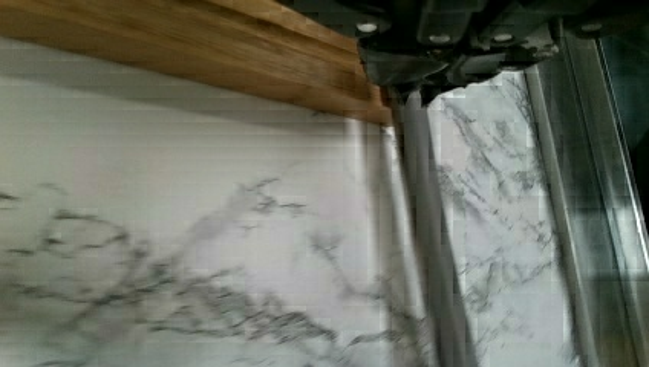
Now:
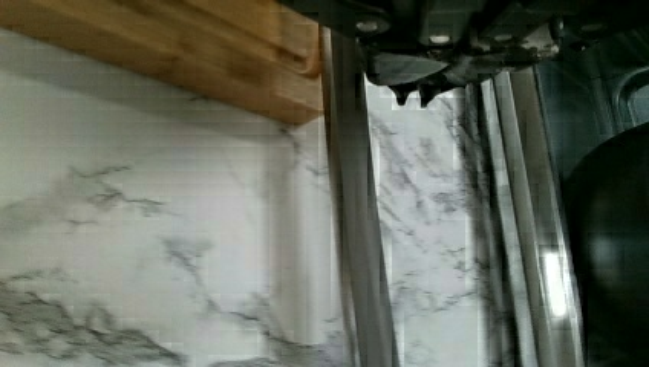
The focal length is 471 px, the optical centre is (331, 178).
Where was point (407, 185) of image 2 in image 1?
[489, 168]
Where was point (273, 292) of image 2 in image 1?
[392, 274]
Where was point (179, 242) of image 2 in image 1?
[319, 236]
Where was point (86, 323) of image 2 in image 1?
[264, 309]
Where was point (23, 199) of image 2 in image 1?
[210, 213]
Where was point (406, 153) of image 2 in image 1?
[485, 138]
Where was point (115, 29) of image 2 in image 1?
[265, 67]
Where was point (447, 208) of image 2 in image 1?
[525, 186]
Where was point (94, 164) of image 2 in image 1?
[253, 179]
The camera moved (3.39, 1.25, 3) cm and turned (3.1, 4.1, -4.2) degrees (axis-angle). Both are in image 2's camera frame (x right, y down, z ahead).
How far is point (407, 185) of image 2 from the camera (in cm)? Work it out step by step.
Same point in image 1: (489, 168)
Lens distortion: small
With the camera's turn undone = (489, 168) rotated by (-3.1, -4.1, 4.2) degrees = (452, 204)
Disparity in x = 452 − 407 = 45 px
Pixels from centre = 452 − 331 = 121 px
Depth = (focal length × move right − pixels from centre × move ahead) ÷ disparity = (471 × 3.39 − 121 × 3) ÷ 45 = (1596.69 − 363) ÷ 45 = 1233.69 ÷ 45 = 27.4 cm
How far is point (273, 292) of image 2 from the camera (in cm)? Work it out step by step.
Same point in image 1: (392, 274)
Lens distortion: small
With the camera's turn undone = (392, 274) rotated by (-3.1, -4.1, 4.2) degrees = (350, 303)
Disparity in x = 350 − 273 = 77 px
Pixels from centre = 350 − 331 = 19 px
Depth = (focal length × move right − pixels from centre × move ahead) ÷ disparity = (471 × 3.39 − 19 × 3) ÷ 77 = (1596.69 − 57) ÷ 77 = 1539.69 ÷ 77 = 20.0 cm
